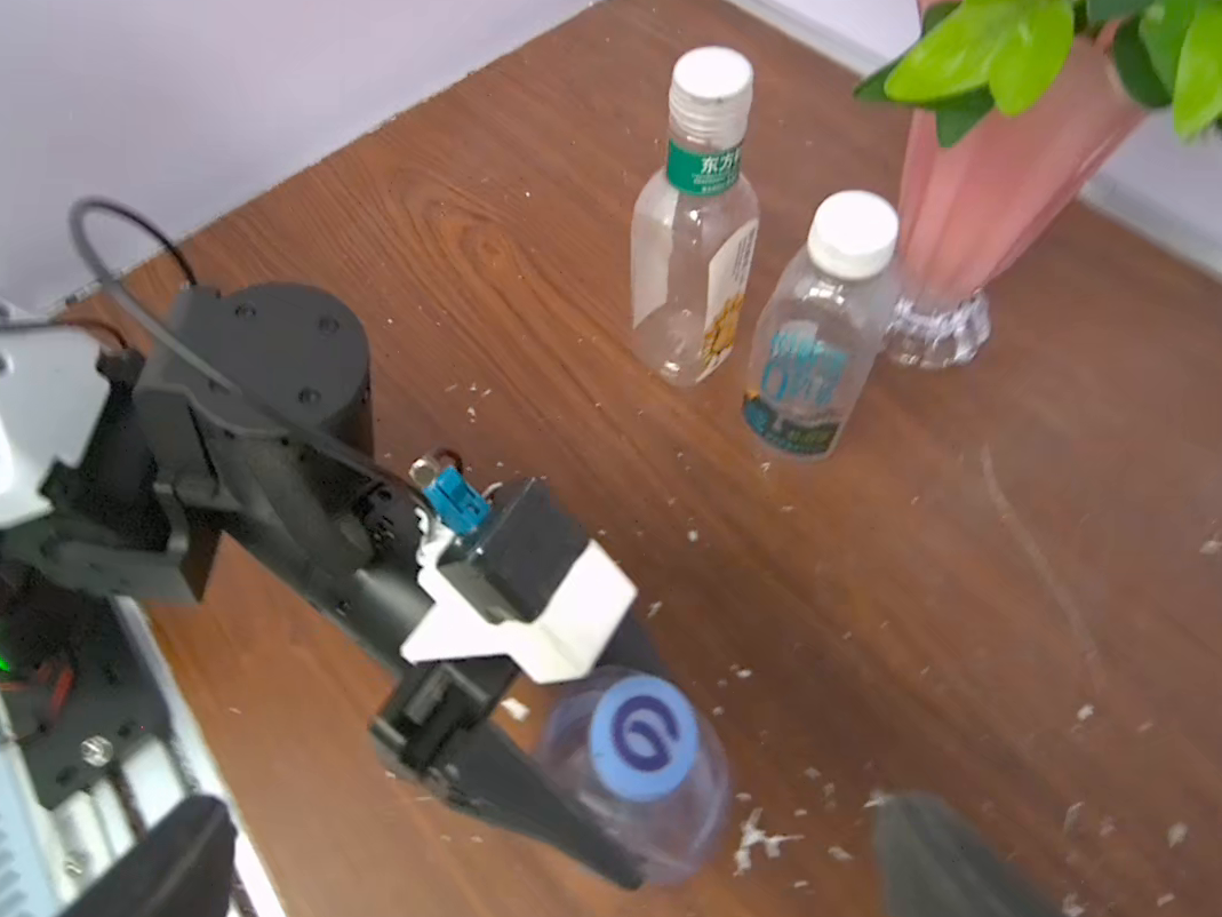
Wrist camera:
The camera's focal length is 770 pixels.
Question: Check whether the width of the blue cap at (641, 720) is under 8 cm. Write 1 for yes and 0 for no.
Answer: 1

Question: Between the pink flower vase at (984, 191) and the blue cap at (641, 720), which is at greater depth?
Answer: The pink flower vase.

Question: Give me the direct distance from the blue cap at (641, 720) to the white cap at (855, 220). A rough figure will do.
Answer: About 26 cm.

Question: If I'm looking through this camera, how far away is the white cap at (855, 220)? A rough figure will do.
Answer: About 38 cm.

